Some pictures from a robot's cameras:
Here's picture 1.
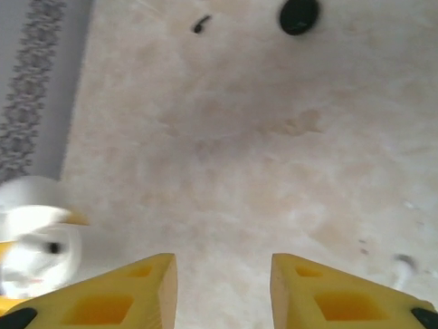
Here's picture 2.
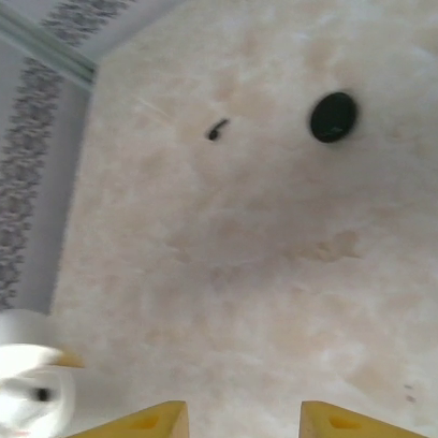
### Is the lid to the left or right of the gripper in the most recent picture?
Left

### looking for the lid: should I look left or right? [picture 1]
Left

